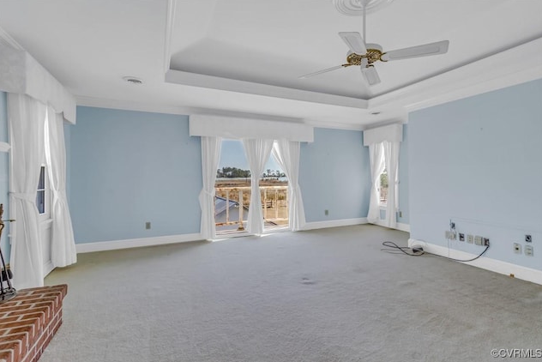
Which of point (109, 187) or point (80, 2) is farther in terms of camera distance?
point (109, 187)

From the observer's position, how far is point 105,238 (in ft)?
13.6

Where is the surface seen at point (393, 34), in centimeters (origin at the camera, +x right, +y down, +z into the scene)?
(132, -158, 289)

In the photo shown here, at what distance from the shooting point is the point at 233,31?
287 cm

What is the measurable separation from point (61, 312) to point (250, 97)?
3253mm

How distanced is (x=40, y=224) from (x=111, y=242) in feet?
4.15

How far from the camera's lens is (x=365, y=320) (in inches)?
85.1

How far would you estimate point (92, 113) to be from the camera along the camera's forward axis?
4.05 m

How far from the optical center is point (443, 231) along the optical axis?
3.82 m

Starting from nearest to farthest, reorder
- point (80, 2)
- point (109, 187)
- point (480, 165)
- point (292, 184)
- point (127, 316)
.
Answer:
point (80, 2) → point (127, 316) → point (480, 165) → point (109, 187) → point (292, 184)

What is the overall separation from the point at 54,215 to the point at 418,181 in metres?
5.04

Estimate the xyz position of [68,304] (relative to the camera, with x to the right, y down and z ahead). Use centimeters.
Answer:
(-185, 113, 242)

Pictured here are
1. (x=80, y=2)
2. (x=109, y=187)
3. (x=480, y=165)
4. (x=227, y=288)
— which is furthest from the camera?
(x=109, y=187)

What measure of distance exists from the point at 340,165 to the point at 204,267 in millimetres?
3848

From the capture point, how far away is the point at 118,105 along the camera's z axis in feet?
13.7

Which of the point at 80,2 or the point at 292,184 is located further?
the point at 292,184

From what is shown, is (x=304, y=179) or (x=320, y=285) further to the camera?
(x=304, y=179)

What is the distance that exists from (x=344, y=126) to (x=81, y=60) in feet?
16.0

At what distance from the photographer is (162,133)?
14.7 ft

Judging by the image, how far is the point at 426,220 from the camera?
4.06 metres

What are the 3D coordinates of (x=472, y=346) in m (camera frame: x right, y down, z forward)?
(1.38, 1.14, 1.83)

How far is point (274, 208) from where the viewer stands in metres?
6.19

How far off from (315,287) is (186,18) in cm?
297
